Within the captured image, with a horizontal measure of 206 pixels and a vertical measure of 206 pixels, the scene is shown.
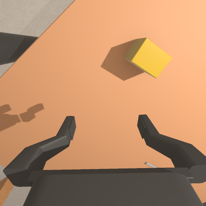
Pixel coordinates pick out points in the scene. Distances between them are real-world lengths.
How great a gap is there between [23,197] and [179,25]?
2771 millimetres

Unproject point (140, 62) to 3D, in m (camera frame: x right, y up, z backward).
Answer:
(0.065, 0.070, -0.204)

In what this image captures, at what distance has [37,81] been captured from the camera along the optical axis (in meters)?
0.266

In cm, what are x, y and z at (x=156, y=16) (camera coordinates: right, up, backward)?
(10.1, 16.4, -22.5)

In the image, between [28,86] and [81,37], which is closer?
[81,37]

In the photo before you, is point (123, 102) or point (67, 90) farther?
point (123, 102)

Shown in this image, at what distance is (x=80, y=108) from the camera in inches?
11.92

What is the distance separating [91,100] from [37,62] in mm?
143

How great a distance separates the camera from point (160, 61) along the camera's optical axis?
8.08 inches

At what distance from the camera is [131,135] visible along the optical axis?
0.352 metres

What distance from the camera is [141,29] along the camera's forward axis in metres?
0.233

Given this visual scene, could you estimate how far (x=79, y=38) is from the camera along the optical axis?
0.767 feet

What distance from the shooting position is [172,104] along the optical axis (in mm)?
313

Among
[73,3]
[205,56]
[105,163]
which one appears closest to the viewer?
[73,3]

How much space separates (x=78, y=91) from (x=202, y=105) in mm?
329

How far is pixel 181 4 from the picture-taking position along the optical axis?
0.219 m

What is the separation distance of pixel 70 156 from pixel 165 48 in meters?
0.389

